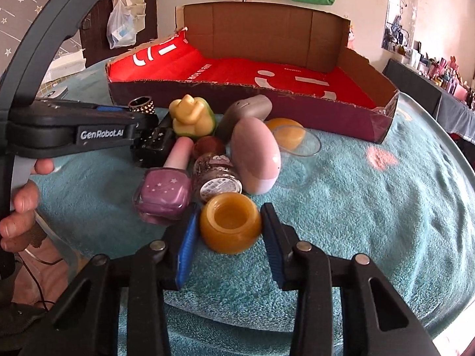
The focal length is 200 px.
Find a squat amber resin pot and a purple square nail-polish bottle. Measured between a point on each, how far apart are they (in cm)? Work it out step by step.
Squat amber resin pot: at (230, 222), depth ≈ 11.0 cm
Purple square nail-polish bottle: at (162, 194), depth ≈ 11.7 cm
Gap across the image ≈ 4.4 cm
Depth gap = 11.7 - 11.0 = 0.7 cm
Distance = √(gap across the image² + depth gap²) = √(4.4² + 0.7²) = 4.5 cm
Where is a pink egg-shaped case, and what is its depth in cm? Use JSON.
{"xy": [255, 156], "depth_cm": 12.2}
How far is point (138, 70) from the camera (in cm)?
27.6
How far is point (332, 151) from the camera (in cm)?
18.1
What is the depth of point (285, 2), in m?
1.03
